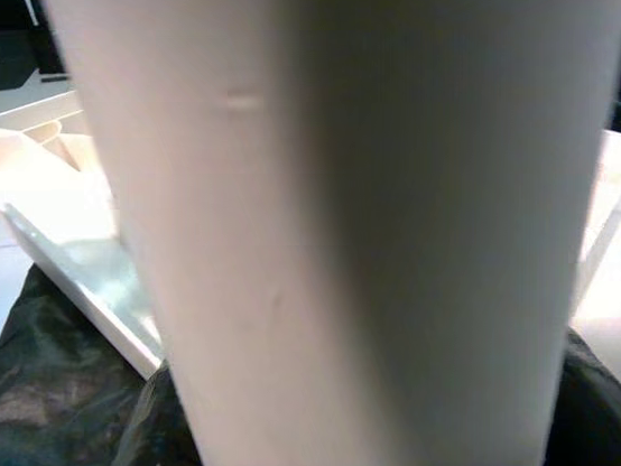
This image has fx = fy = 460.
nearer the camera? the spot at pixel (404,87) or the spot at pixel (618,398)
A. the spot at pixel (404,87)
B. the spot at pixel (618,398)
A

How far away from the viewer does the spot at pixel (381,70) sit?
A. 4.1 centimeters
B. 2.6 centimeters
A

Quick one: depth of the spot at pixel (620,460)?
A. 5.8 centimeters
B. 2.1 centimeters
C. 3.5 centimeters
D. 1.3 centimeters
A

Measure the spot at pixel (381,70) to the spot at pixel (618,398), straight line.
A. 5.5 centimeters
B. 2.8 centimeters
C. 1.5 centimeters
A

Say the depth of the spot at pixel (564,393).
A. 6.5 centimeters
B. 42.0 centimeters
C. 12.1 centimeters
D. 22.5 centimeters
A

Say the depth of the spot at pixel (267,212).
A. 3.1 centimeters
B. 4.6 centimeters
C. 6.8 centimeters
B

How far away does the spot at pixel (307,364) sit from the point where this was shot?
A. 8.9 centimeters
B. 5.3 centimeters
B

